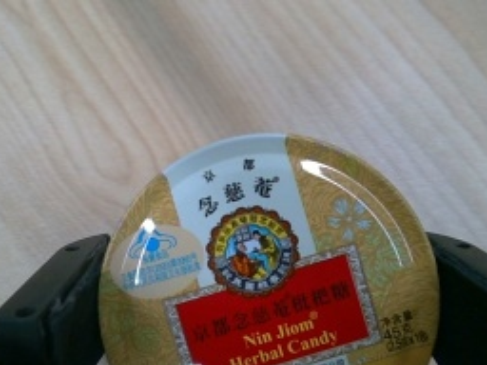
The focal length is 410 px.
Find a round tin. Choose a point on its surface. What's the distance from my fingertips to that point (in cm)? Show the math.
Where the fingertips would meet: pixel (258, 259), depth ≈ 11.2 cm
Round tin: pixel (269, 284), depth ≈ 7.8 cm
Forward = object depth − fingertip depth = 7.8 − 11.2 = -3.4 cm
Right of the fingertips ≈ -0.1 cm
Down from the fingertips ≈ 0.2 cm
Straight-line distance = √(forward² + right² + down²) = √((-3.4)² + (-0.1)² + 0.2²) = 3.4 cm
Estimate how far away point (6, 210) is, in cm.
11.4
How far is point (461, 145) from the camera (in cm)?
11.9
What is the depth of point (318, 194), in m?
0.078
